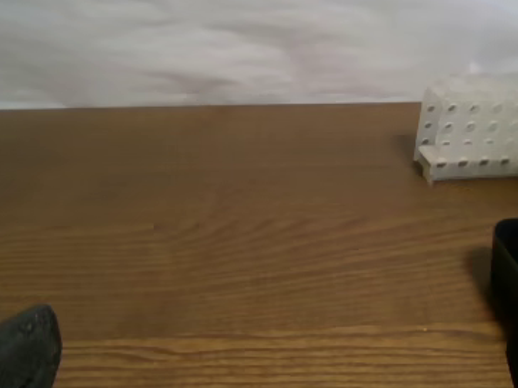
> fingertips to the white perforated plastic rack @ (510, 125), forward component along the approach axis only?
36.1 cm
> Quick one: is the white perforated plastic rack @ (510, 125) leftward of the tool tip? (Y/N)
N
